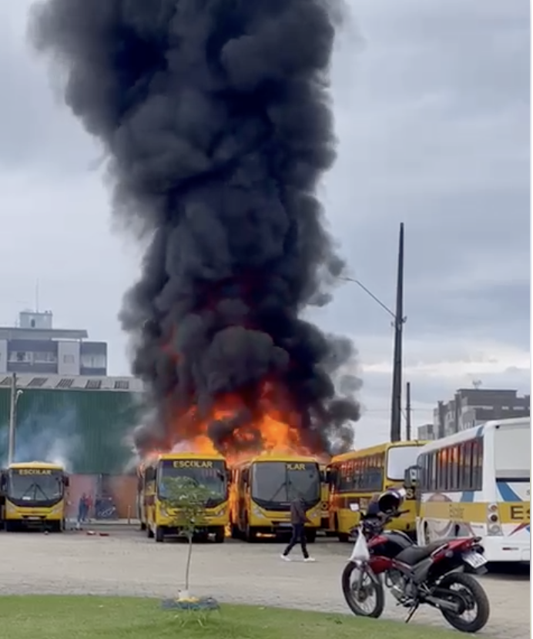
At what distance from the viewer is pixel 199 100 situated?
41.6 m

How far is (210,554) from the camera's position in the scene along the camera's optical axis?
79.8ft

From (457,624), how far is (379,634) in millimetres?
1368

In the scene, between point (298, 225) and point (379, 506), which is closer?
point (379, 506)

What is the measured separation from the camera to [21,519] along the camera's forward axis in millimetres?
35281

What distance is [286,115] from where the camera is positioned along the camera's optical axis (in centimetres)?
4203

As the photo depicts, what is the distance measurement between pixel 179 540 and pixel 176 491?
18.6 metres

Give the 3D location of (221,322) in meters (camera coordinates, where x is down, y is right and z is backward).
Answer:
(0.13, -1.72, -41.44)

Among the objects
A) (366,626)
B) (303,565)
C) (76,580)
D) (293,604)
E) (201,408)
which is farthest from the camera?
(201,408)

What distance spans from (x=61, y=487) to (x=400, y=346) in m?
12.7

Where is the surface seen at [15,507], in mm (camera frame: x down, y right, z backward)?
(6125, -8180, -35250)

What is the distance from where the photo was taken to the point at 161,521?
28844 mm

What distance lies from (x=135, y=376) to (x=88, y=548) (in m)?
19.7

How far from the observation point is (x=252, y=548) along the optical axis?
1080 inches

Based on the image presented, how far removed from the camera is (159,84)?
43.2 metres

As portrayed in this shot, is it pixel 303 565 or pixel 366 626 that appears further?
pixel 303 565

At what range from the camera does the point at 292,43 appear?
4172 centimetres

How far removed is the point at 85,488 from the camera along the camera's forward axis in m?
54.2

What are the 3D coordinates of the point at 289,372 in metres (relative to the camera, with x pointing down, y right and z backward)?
(2.06, 0.92, -42.28)

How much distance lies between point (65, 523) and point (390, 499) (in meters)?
27.8

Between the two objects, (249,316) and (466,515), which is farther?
(249,316)

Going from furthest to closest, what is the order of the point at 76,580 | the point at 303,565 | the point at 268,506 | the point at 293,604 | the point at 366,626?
the point at 268,506 > the point at 303,565 > the point at 76,580 > the point at 293,604 > the point at 366,626

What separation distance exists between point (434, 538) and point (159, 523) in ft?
31.7
